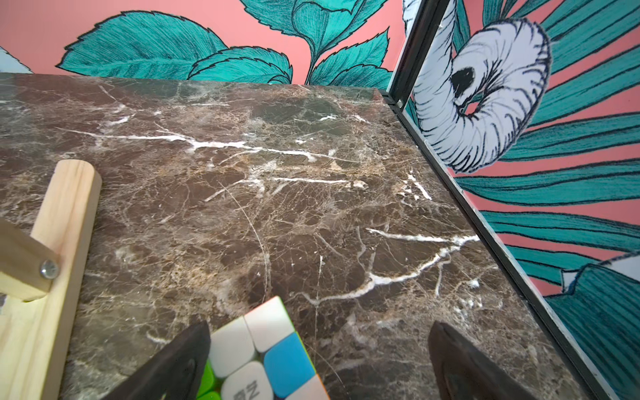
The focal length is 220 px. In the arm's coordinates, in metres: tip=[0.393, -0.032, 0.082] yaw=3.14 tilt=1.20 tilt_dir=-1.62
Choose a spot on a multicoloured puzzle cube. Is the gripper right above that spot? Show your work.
Multicoloured puzzle cube: at (267, 346)
Spot straight below the gripper: (304, 364)
Offset right in the picture ≈ -0.021 m
Offset up in the picture ≈ -0.002 m
Picture right, in the arm's axes = (cos(yaw), sin(yaw)) = (cos(3.14), sin(3.14)) = (-1.000, 0.002)
Picture up, in the arm's axes = (-sin(yaw), cos(yaw)) = (-0.002, -1.000)
Move = offset right · picture right + offset up · picture up = -0.021 · (-1.000, 0.002) + (-0.002) · (-0.002, -1.000) = (0.021, 0.002) m
Target = tip + move = (0.393, -0.032) + (0.021, 0.002) = (0.414, -0.030) m
Distance to move = √(0.021² + 0.002²) = 0.021 m
Lined up (within 0.02 m)? 0.021 ≥ 0.02, so no
